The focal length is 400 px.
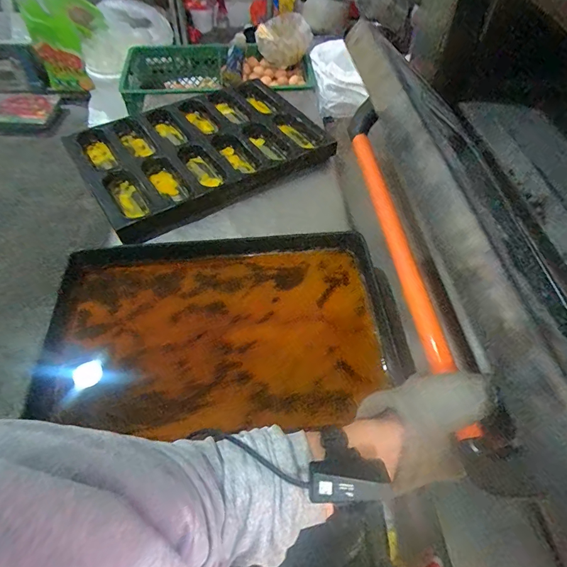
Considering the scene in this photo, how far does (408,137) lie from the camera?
552 millimetres

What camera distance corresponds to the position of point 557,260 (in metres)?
0.587

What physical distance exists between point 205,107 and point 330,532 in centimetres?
125.9

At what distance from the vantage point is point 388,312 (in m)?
0.771

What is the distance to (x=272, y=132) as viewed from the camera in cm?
112.0

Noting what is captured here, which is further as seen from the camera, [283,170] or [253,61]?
[253,61]

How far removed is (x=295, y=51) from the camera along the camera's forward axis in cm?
148.8

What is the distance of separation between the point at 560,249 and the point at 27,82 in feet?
8.467

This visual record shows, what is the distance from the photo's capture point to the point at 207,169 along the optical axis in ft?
3.380

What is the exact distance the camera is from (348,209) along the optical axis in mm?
1103

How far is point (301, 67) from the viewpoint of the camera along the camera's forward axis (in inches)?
59.51

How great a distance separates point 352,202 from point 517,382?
0.835 meters

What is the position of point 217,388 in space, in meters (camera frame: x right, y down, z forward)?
(-0.113, 0.182, 0.683)

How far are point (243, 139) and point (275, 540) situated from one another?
0.977m

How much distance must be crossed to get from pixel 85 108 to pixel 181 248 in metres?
1.930

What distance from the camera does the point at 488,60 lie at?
0.812 metres

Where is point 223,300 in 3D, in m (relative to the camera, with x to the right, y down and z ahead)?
(-0.121, 0.034, 0.798)

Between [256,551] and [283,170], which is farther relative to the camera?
[283,170]

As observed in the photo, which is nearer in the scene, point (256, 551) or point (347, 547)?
point (256, 551)

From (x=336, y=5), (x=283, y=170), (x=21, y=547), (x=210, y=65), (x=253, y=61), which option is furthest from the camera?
(x=336, y=5)

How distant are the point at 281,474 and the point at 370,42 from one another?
71.8cm

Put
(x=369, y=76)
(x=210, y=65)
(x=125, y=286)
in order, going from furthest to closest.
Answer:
(x=210, y=65), (x=125, y=286), (x=369, y=76)

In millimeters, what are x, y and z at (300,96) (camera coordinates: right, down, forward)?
(59, -657, 1388)
